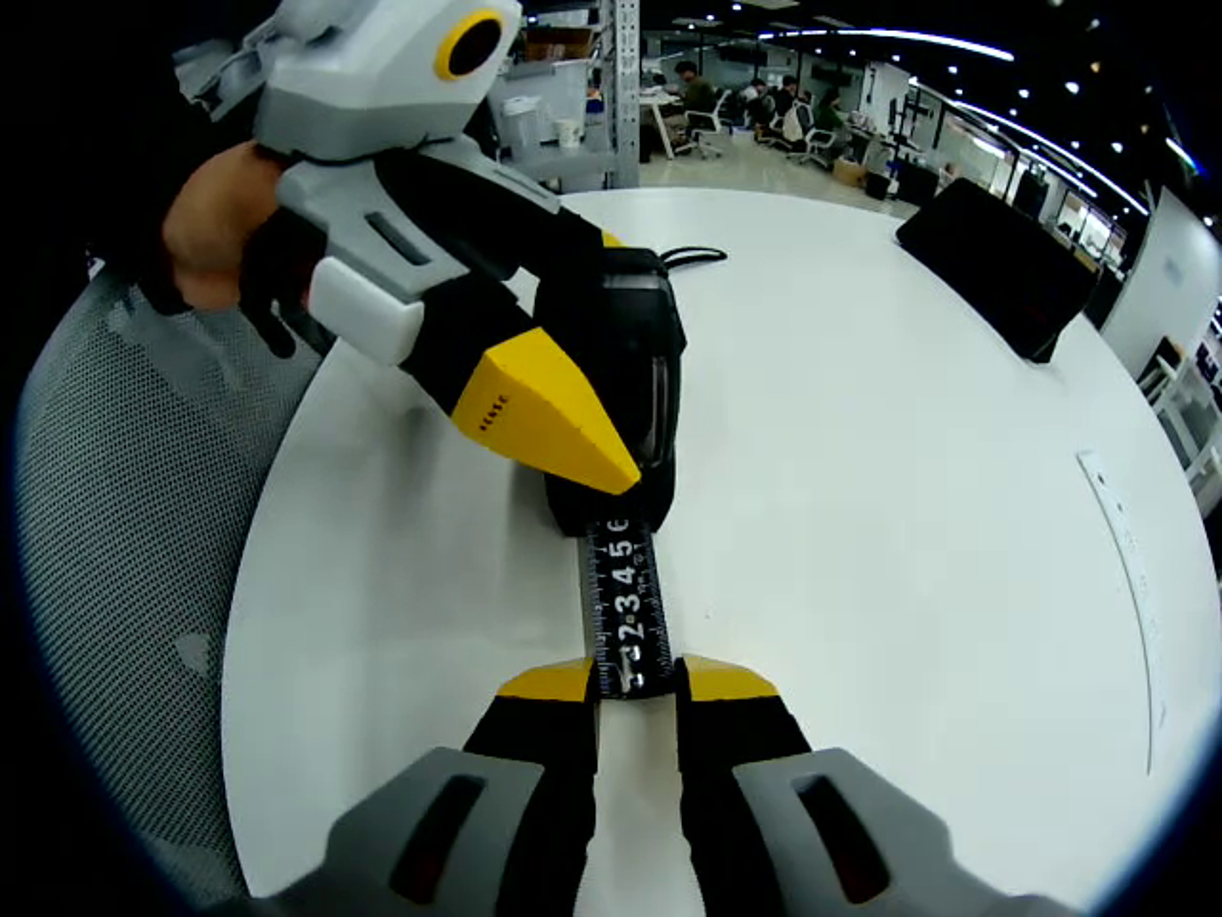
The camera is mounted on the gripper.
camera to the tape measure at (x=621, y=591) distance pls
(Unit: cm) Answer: 12.4 cm.
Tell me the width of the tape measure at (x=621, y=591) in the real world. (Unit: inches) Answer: 0.9 in.
